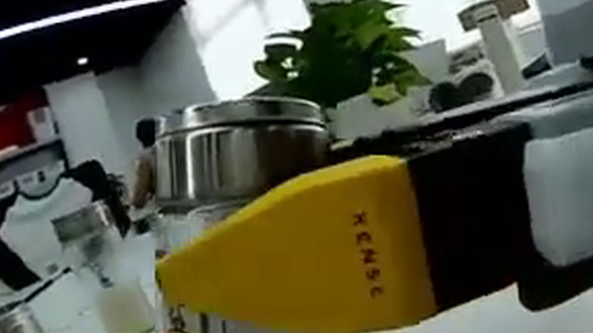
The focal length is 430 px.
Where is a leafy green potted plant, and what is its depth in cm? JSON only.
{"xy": [348, 56], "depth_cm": 89.5}
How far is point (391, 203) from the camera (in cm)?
5.7
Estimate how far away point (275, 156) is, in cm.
8.6
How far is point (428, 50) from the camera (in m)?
1.266
